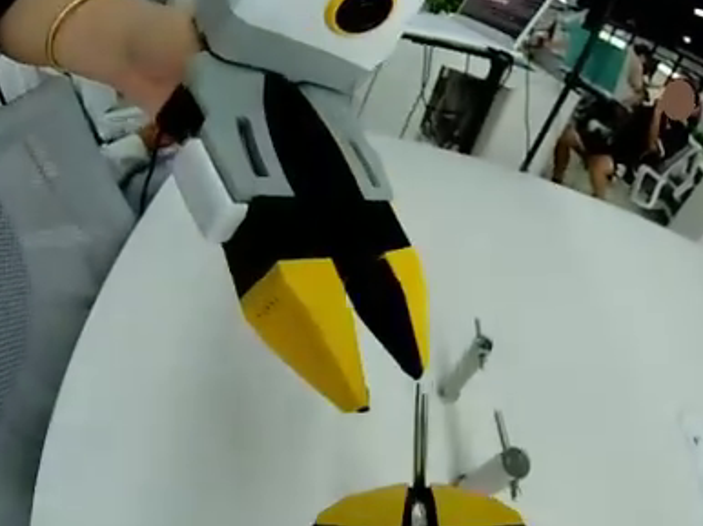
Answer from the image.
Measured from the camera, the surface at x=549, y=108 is 179.3 centimetres away.
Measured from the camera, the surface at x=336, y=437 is 22.5 centimetres away.
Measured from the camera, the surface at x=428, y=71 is 177.0 centimetres away.
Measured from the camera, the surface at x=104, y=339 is 23.8 centimetres away.
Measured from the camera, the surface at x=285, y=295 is 10.3 centimetres away.
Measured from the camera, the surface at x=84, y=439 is 18.3 centimetres away.
